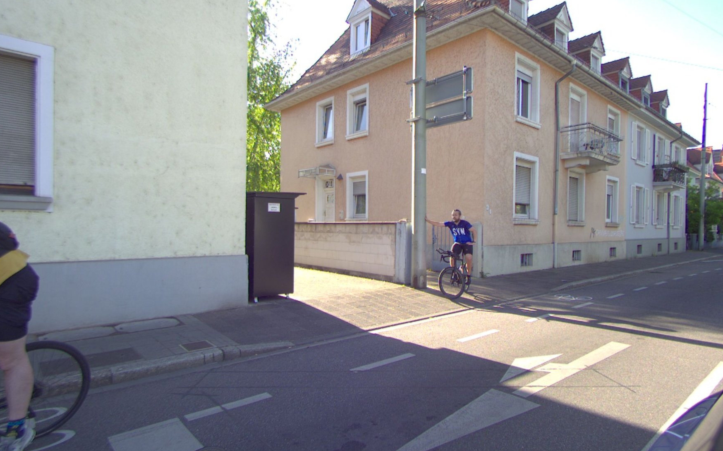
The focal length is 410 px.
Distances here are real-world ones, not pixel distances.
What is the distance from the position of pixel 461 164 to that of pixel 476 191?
1017 millimetres

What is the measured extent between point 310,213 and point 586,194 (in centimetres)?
1175

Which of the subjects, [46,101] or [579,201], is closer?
[46,101]

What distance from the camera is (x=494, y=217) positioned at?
12584mm

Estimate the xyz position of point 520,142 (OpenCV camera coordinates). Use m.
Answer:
(5.13, -2.59, 13.47)

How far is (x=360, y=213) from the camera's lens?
659 inches

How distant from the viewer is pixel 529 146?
13947 mm

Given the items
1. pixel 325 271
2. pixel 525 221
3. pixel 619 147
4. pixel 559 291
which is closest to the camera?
pixel 559 291

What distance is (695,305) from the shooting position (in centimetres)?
849

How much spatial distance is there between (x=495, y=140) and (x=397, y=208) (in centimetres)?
406

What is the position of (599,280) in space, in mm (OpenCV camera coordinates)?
(7091, 1588, 12491)

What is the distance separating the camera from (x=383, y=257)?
34.4 ft

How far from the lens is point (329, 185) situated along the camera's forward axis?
723 inches

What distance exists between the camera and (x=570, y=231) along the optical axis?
53.2 feet

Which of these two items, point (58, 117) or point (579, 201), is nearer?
point (58, 117)

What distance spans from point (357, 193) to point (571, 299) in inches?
380

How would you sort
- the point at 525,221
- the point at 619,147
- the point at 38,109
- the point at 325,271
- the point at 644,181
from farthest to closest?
the point at 644,181 > the point at 619,147 > the point at 525,221 > the point at 325,271 > the point at 38,109

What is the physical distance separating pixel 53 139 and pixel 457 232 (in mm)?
7750

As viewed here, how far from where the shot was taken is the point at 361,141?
53.4 ft

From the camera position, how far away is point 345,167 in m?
17.0

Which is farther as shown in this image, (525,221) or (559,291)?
(525,221)

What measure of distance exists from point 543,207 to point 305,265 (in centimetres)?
853

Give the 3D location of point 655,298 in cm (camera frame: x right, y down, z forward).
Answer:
(655, 157, 937)
